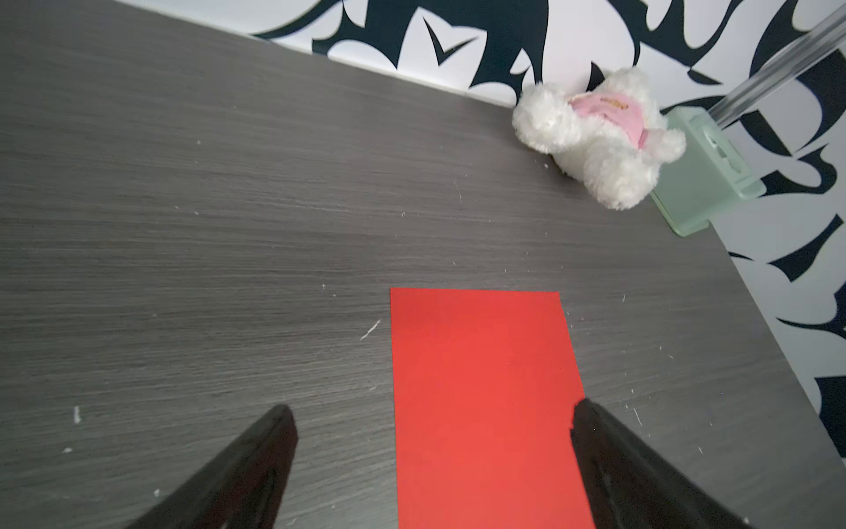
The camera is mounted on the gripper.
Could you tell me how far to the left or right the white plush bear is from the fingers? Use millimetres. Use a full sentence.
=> The left-right offset of the white plush bear with respect to the end effector is 226 mm right.
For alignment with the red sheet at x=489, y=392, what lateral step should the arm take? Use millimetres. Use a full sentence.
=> The lateral move that lines the hand up with the red sheet is 56 mm right.
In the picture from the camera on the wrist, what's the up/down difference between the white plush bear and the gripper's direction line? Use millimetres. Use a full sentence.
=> In the tool frame, the white plush bear's up/down displacement from the approach line is 39 mm up.
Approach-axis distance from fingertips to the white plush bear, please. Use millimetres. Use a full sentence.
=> Counting only the direction the gripper points, the white plush bear is ahead of the jaw tips by 331 mm.
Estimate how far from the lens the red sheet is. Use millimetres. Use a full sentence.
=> Judging by eye, the red sheet is 283 mm from the camera.
